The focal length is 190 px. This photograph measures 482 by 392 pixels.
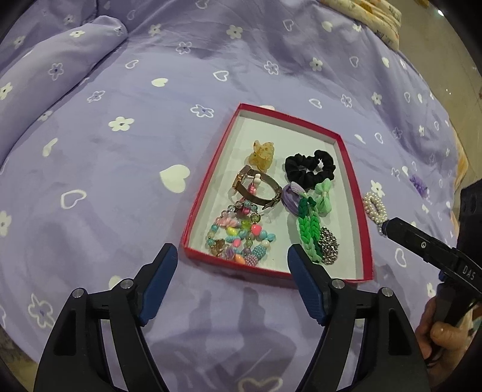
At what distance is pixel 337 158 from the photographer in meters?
0.306

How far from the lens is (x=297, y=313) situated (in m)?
0.139

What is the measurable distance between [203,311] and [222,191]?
0.137m

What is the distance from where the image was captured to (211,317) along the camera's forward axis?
5.12 inches

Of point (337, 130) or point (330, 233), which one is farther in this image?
point (337, 130)

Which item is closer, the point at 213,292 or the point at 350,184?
the point at 213,292

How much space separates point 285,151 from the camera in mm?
291

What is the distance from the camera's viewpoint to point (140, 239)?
0.532 feet

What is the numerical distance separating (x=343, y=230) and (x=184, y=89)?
37.5 centimetres

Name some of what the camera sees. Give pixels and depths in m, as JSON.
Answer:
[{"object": "shallow red-rimmed white tray", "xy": [351, 169], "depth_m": 0.258}]

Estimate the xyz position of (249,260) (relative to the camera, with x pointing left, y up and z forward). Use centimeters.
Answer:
(-1.7, -6.1, 17.6)

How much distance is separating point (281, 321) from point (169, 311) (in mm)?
97

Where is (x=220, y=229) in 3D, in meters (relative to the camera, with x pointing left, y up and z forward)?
(0.012, -0.032, 0.192)

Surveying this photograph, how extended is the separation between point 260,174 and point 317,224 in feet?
0.320

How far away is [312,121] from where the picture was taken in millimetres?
357

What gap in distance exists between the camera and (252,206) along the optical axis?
202 mm

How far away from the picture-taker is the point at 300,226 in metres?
0.193
